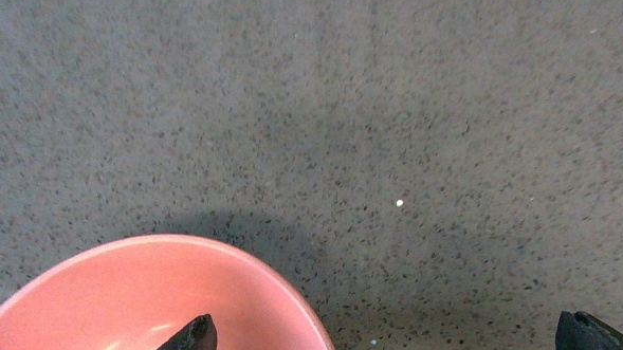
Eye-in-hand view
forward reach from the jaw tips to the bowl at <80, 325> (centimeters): 4.9
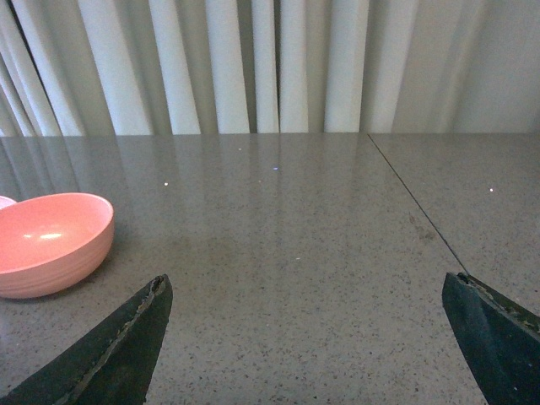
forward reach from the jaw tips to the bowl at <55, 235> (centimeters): 23.8
